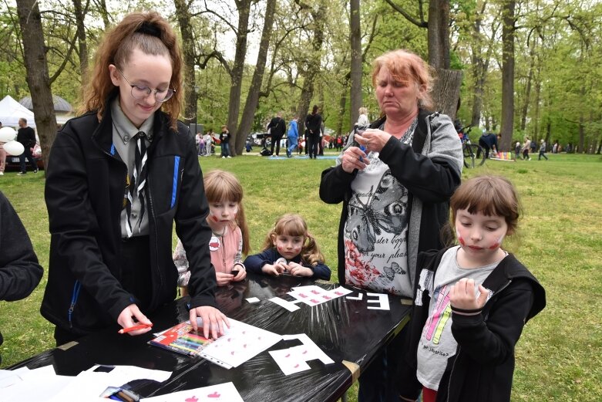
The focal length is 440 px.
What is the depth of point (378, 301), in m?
2.120
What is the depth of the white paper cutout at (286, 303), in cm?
208.6
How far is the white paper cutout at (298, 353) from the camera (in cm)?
156.2
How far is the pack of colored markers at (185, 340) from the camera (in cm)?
164.3
